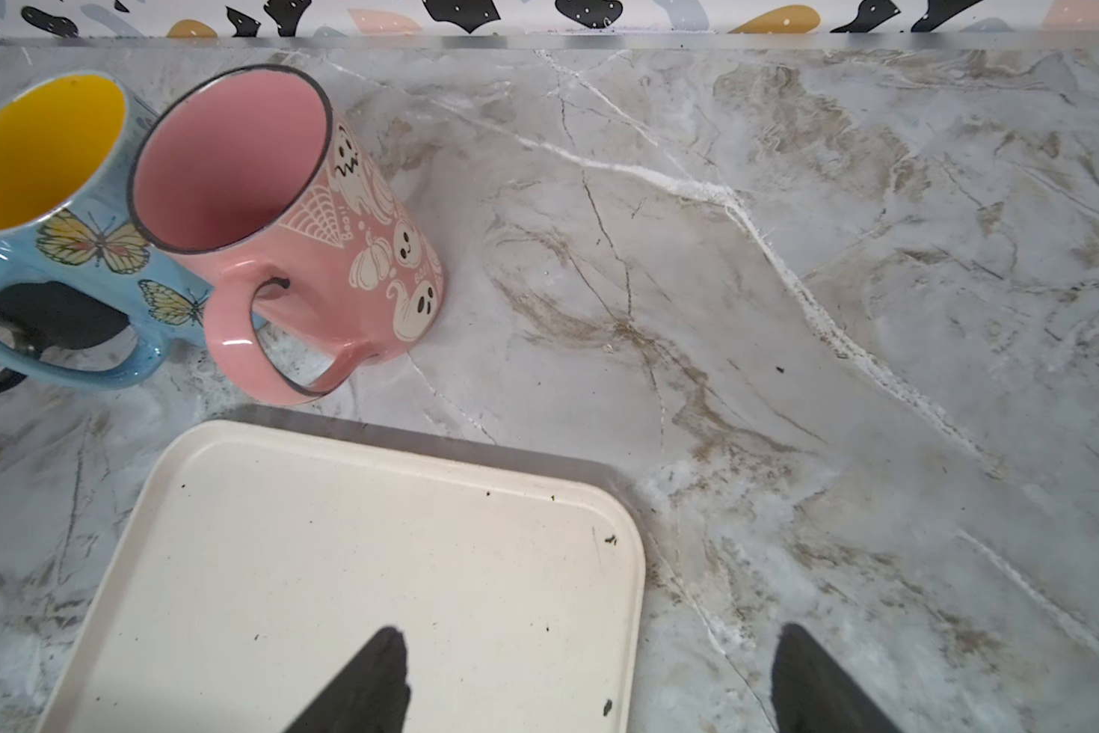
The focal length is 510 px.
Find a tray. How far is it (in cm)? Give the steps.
Pixel: (294, 542)
Endpoints: (86, 619), (638, 619)
Apparent size = 638 - 86 = 552 px
True size: about 27.4 cm
Distance from the camera = focal length * true size / apparent size = 510 * 27.4 / 552 = 25.3 cm
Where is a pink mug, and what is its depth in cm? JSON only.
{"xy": [259, 196], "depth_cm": 24.7}
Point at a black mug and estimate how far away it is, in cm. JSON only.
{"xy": [50, 315], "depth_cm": 29.5}
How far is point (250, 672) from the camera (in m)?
0.242
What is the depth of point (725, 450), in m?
0.251
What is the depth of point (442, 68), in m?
0.371
